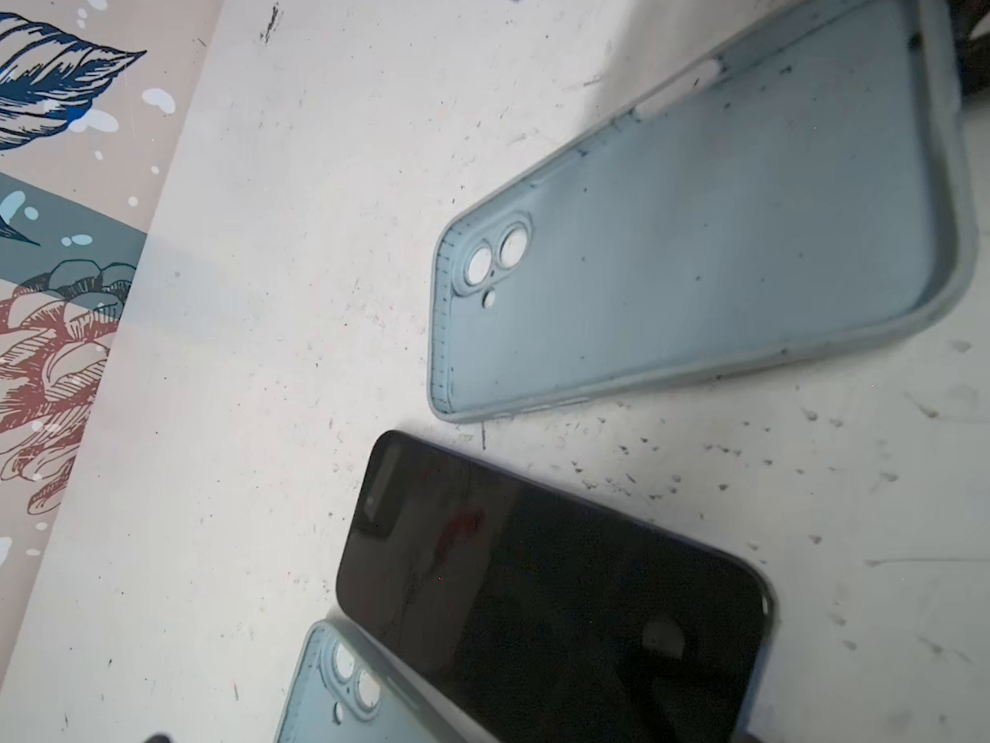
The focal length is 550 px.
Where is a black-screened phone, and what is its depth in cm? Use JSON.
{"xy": [580, 625], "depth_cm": 15.0}
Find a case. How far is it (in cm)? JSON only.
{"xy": [752, 228], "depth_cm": 14.2}
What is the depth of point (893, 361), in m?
0.119
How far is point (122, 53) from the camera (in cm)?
48.9
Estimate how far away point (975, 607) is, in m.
0.104
